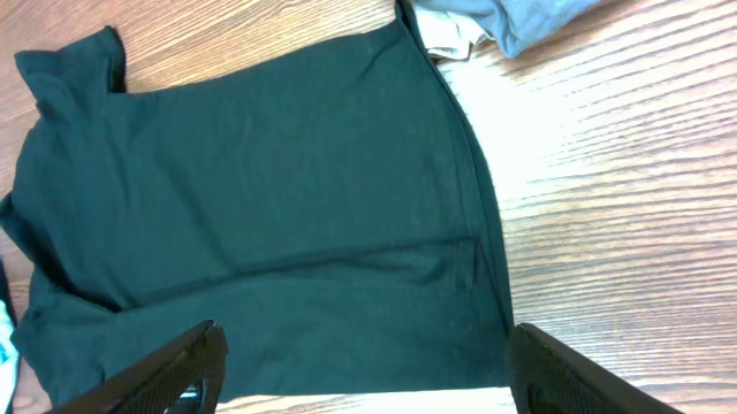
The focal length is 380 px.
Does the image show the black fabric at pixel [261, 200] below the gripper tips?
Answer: No.
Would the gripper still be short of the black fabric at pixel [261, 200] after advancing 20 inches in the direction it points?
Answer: No.
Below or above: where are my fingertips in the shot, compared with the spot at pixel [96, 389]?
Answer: In the shot, the fingertips are above the spot at pixel [96, 389].
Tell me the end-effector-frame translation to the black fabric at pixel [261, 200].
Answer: Go 4.1 inches left, 3.1 inches down and 10.4 inches forward.
